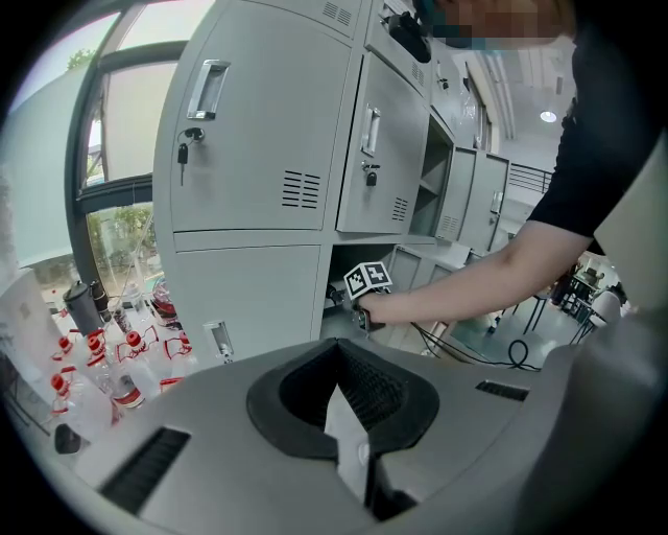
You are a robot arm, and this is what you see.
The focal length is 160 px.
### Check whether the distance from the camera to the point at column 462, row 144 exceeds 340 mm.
yep

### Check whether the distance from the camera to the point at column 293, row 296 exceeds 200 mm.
yep

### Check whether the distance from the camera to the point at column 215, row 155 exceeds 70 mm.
yep

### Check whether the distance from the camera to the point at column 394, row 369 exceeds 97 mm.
nope

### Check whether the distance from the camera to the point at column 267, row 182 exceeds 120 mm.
yep

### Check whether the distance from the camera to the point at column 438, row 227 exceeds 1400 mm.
nope

